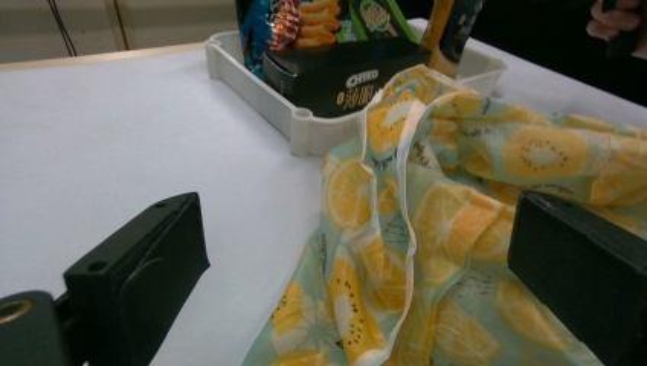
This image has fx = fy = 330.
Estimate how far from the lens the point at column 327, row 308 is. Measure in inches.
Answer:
The point at column 327, row 308 sits about 6.5 in away.
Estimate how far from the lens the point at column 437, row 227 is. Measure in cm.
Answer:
Estimated at 13.9 cm.
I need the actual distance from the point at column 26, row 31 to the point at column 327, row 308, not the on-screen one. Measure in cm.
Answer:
Just about 146.0 cm.
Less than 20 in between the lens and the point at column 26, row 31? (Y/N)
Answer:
N.
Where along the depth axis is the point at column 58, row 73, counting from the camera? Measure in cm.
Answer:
Approximately 32.8 cm.
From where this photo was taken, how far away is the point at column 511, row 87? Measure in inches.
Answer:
Close to 18.0 in.
